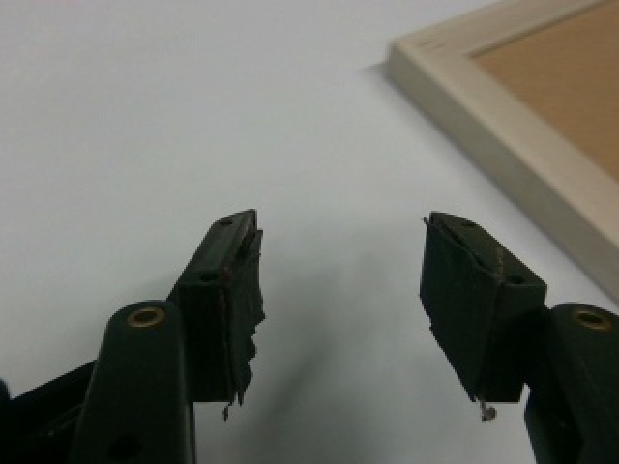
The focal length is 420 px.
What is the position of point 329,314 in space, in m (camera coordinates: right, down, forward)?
(0.007, 0.028, 0.141)

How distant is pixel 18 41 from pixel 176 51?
8.2 centimetres

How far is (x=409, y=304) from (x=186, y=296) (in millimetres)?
91

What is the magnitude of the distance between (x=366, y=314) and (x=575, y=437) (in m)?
0.083

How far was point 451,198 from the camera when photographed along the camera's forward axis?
0.169m

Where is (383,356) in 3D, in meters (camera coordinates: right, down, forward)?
(0.024, 0.040, 0.134)

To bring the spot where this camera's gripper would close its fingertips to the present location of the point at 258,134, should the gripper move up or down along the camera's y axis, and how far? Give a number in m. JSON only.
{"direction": "up", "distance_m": 0.050}

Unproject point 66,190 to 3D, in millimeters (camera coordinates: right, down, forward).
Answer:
(-95, -16, 163)

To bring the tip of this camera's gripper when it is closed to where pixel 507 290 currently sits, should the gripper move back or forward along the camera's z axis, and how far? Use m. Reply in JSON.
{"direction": "back", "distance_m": 0.041}

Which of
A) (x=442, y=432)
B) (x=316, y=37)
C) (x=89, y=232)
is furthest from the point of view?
(x=316, y=37)

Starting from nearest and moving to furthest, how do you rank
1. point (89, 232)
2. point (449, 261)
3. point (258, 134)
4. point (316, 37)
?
point (449, 261), point (89, 232), point (258, 134), point (316, 37)

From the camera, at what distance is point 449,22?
0.672 feet

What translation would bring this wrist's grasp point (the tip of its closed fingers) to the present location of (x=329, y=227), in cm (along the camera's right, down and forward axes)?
(0.0, -0.9, 4.6)

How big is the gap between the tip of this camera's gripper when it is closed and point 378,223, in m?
0.053

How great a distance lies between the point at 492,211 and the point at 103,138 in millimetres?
164

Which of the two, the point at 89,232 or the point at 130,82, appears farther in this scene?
the point at 130,82

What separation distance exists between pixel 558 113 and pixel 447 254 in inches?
5.68

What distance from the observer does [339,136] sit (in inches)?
7.28

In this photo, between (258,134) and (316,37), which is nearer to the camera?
(258,134)

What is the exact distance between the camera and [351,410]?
0.125m

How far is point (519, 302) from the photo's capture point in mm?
73

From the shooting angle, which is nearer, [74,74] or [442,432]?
[442,432]

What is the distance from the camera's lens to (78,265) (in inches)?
5.74

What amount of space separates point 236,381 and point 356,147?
125mm

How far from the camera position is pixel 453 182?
174 mm

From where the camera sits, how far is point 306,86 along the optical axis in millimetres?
201

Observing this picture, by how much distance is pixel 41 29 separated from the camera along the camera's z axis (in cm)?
21.8
